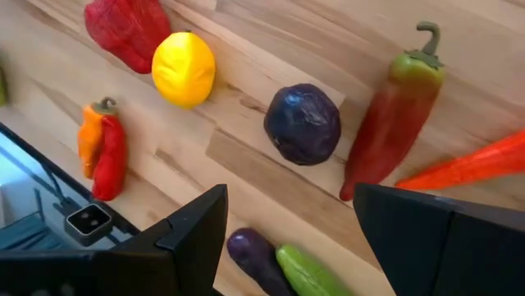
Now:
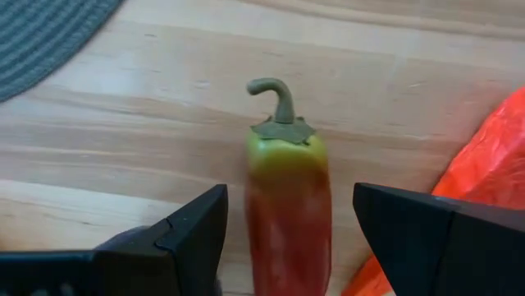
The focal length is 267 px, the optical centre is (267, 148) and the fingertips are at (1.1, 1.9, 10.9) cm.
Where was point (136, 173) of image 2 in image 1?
[314, 58]
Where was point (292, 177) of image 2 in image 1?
[418, 89]
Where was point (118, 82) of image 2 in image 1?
out of view
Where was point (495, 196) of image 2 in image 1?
out of view
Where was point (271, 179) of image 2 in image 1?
[405, 83]
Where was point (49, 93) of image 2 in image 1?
out of view
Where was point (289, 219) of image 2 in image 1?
[403, 113]
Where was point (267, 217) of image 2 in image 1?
[387, 107]
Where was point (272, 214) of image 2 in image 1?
[393, 105]
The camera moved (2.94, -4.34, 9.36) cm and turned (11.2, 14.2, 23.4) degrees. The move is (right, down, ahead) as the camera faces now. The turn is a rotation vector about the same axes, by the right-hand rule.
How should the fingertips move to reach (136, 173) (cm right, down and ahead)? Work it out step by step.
In image 1: (314, 58)
Lens distortion: small
Corrected for the turn = (314, 58) rotated by (-11.2, -14.2, -23.4) degrees = (221, 114)
Parallax in x = 221 − 136 = 85 px
Pixels from centre = 221 − 267 = -46 px
Depth = (focal length × move right − pixels from centre × move ahead) ÷ parallax = (267 × 2.94 − (-46) × 9.36) ÷ 85 = (784.98 − (-430.56)) ÷ 85 = 1215.54 ÷ 85 = 14.3 cm
Right of the camera = (x − centre x) × depth ÷ focal length = (136 − 267) × 14.3 ÷ 267 = -7.0 cm
Down from the camera = (y − centre y) × depth ÷ focal length = (173 − 148) × 14.3 ÷ 267 = 1.3 cm
From the fingertips = (right, down, depth) − fingertips = (-7.0, 1.3, 14.3) − (1.1, 1.9, 10.9) = (-8.1, -0.6, 3.4) cm
Between the fingers? no
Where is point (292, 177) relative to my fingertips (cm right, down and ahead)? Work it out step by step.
In image 1: (418, 89)
Lens distortion: small
Corrected for the turn = (418, 89) rotated by (-11.2, -14.2, -23.4) degrees = (317, 108)
Parallax in y = 108 − 177 = -69 px
Pixels from centre = 108 − 148 = -40 px
Depth = (focal length × move down − pixels from centre × move ahead) ÷ parallax = (267 × (-4.34) − (-40) × 9.36) ÷ (-69) = (-1158.78 − (-374.4)) ÷ (-69) = -784.38 ÷ (-69) = 11.4 cm
Right of the camera = (x − centre x) × depth ÷ focal length = (292 − 267) × 11.4 ÷ 267 = 1.1 cm
Down from the camera = (y − centre y) × depth ÷ focal length = (177 − 148) × 11.4 ÷ 267 = 1.2 cm
From the fingertips = (right, down, depth) − fingertips = (1.1, 1.2, 11.4) − (1.1, 1.9, 10.9) = (0.0, -0.7, 0.5) cm
Between the fingers? maybe
